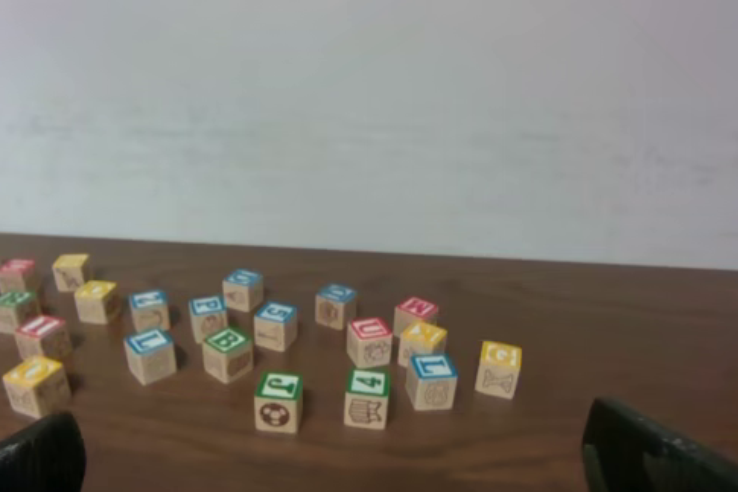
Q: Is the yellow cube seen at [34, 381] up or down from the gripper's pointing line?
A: Down
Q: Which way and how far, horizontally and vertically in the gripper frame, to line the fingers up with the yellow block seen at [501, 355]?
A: Right by 14.0 centimeters; down by 15.1 centimeters
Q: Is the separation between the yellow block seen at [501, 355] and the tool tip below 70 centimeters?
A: Yes
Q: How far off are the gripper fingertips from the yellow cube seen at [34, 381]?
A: roughly 33.1 centimeters
